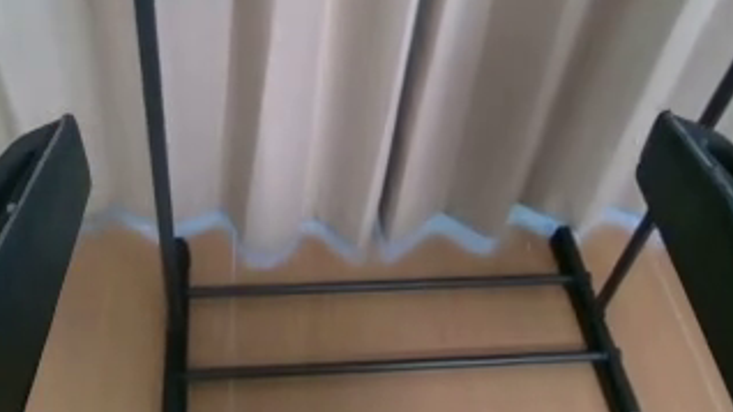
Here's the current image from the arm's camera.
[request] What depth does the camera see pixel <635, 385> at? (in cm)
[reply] 137.8 cm
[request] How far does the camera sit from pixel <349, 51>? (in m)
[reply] 1.170 m
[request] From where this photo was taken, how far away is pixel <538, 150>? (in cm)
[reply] 146.9 cm
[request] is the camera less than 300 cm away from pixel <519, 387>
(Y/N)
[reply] Y
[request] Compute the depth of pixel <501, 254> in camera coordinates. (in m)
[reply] 1.540 m
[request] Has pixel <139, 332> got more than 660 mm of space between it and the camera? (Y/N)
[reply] Y
